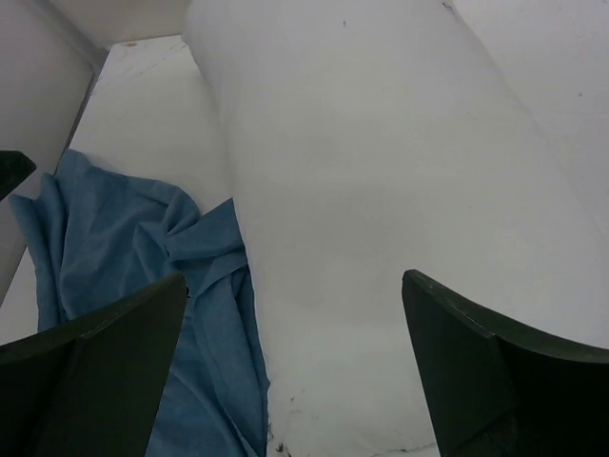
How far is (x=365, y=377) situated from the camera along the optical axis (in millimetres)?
257

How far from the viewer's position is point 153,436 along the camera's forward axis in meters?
0.442

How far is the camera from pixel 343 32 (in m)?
0.324

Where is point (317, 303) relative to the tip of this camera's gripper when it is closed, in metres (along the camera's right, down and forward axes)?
(0.013, 0.033, 0.126)

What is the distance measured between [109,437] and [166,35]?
2.604 feet

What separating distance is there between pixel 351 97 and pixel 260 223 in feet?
0.416

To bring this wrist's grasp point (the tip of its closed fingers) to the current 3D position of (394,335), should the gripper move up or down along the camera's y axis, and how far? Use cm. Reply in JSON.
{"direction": "down", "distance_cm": 5.2}

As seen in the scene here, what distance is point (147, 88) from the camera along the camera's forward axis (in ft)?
2.266

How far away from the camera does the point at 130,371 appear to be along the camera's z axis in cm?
10.3

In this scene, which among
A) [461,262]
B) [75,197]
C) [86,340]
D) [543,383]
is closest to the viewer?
[543,383]

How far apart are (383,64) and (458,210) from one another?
0.449ft

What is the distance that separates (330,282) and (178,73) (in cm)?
57.0

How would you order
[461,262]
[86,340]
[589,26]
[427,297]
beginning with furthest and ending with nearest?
[589,26] > [461,262] > [427,297] > [86,340]

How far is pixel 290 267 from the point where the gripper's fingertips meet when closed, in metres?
0.142

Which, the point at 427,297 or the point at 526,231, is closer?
the point at 427,297

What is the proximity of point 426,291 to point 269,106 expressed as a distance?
0.864 feet

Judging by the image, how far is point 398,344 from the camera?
0.254 m

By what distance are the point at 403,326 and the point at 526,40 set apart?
1.416 ft

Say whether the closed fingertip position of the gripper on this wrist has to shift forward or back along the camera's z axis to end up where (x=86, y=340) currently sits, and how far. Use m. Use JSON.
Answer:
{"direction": "back", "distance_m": 0.066}

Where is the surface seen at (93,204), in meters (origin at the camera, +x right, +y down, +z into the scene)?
(-0.338, -0.043, 0.594)

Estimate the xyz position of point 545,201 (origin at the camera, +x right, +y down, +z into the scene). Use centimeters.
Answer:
(16.0, -2.0, 24.9)

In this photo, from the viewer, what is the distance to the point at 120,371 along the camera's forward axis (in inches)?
3.83

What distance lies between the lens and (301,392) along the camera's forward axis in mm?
273

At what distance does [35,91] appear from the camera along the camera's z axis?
742 millimetres

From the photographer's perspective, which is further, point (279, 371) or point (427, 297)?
point (279, 371)

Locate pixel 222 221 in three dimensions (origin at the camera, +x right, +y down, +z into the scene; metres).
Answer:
(-0.110, -0.013, 0.491)

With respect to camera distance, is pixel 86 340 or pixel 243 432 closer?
pixel 86 340
